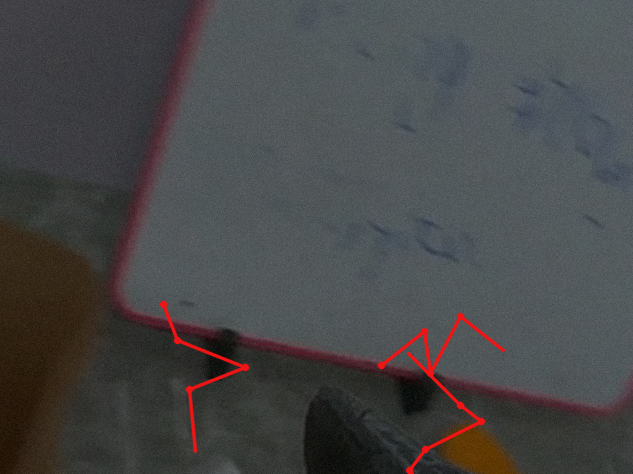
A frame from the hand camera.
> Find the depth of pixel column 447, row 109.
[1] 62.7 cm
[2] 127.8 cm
1
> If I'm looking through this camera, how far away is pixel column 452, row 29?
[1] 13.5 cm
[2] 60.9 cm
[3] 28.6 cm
2
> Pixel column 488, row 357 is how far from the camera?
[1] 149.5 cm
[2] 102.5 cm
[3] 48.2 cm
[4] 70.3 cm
4
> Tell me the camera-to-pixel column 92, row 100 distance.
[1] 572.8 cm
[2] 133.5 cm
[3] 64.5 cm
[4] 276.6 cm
3
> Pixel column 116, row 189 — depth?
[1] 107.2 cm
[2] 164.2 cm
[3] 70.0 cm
3
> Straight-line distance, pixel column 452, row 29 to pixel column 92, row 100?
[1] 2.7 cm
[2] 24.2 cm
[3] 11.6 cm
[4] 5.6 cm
2
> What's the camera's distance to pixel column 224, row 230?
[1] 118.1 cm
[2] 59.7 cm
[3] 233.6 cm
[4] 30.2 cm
2
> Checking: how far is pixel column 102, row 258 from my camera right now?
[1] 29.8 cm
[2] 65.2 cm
2
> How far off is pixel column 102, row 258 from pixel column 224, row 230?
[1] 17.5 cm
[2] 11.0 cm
2
